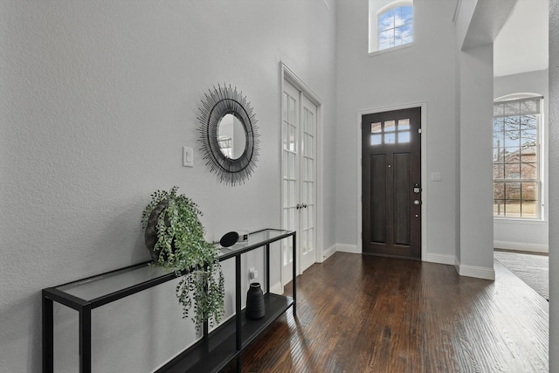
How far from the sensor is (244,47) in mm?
2074

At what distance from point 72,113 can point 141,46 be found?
51cm

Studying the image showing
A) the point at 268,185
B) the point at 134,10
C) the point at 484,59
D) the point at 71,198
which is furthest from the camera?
the point at 484,59

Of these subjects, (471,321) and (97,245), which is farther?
(471,321)

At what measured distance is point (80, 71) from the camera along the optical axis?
3.53ft

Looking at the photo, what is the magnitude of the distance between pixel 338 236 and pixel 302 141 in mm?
1911

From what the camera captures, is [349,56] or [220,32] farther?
[349,56]

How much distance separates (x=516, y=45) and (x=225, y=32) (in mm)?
4667

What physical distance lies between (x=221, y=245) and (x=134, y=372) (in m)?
0.72

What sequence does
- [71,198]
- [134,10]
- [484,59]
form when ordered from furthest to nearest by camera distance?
[484,59] > [134,10] > [71,198]

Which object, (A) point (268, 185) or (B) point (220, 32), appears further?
(A) point (268, 185)

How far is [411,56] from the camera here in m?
3.94

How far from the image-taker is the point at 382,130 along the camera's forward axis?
13.5 feet

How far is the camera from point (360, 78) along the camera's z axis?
4301 millimetres

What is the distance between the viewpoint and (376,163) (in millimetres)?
4164

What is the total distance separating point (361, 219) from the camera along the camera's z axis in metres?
4.25

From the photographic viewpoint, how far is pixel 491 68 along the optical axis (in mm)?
3061

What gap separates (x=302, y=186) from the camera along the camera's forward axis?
3.27m

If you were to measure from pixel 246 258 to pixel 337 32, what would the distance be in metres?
4.10

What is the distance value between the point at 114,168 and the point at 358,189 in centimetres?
366

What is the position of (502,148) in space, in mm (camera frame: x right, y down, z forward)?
(4145, -714, 4922)

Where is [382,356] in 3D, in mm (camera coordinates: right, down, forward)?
(638, 1060, 1648)

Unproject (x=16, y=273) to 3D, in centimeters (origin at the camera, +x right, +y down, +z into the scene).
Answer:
(-89, 30, 90)
